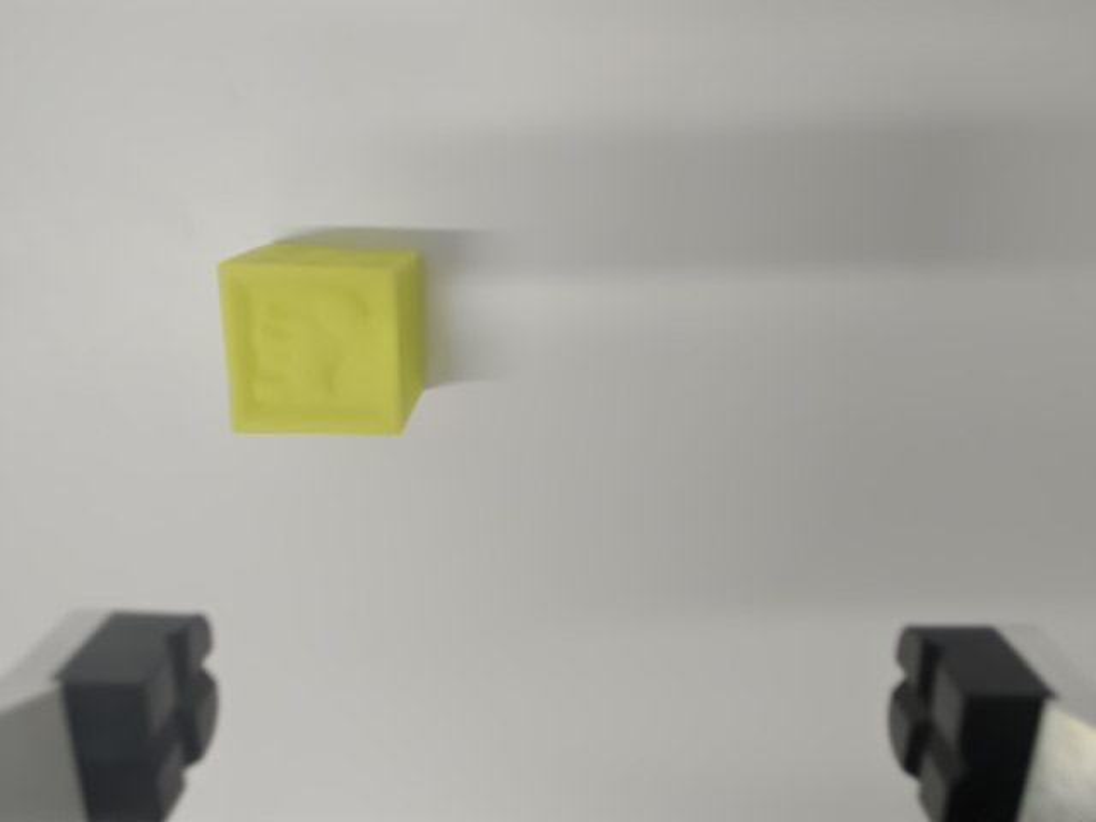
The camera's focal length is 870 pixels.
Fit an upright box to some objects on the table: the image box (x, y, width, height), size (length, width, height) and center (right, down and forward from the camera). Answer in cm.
1. yellow cube: [219, 243, 206, 190]; [5.7, 5.5, 5.1]; [-7.2, -2.7, 29.6] cm

